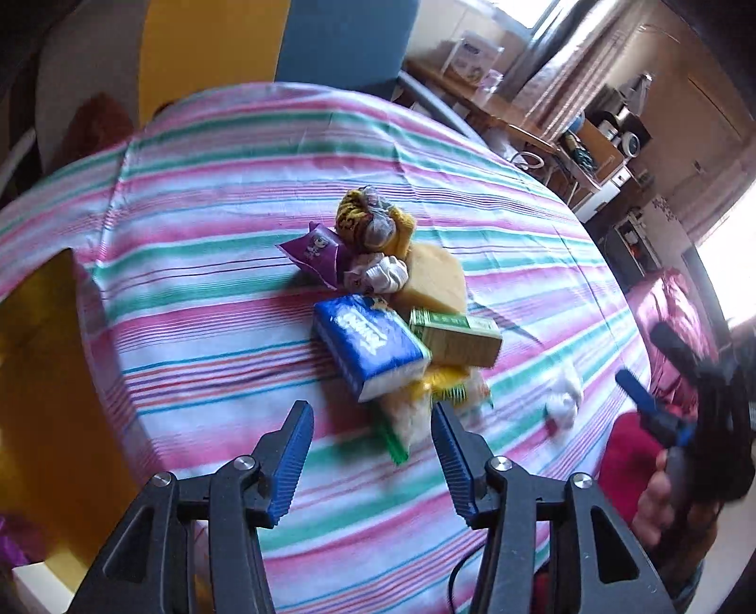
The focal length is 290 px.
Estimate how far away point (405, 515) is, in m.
0.171
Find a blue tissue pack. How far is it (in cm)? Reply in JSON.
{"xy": [369, 343], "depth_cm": 17.8}
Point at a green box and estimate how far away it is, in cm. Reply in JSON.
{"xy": [456, 338], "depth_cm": 20.1}
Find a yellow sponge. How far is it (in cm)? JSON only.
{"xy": [433, 281], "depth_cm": 22.7}
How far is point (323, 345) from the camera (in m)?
0.209
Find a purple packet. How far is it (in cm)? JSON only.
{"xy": [314, 251], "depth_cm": 20.5}
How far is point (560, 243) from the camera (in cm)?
44.1
